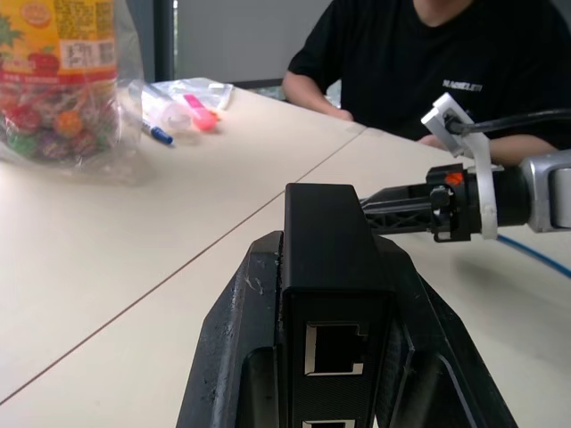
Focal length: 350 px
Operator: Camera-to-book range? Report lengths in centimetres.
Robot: Can't see any book.
Operator: Tell me the distance from the camera to the small black box. Report lengths in centimetres.
Robot: 6.0 cm.
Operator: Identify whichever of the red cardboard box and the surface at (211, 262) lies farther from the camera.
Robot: Not visible.
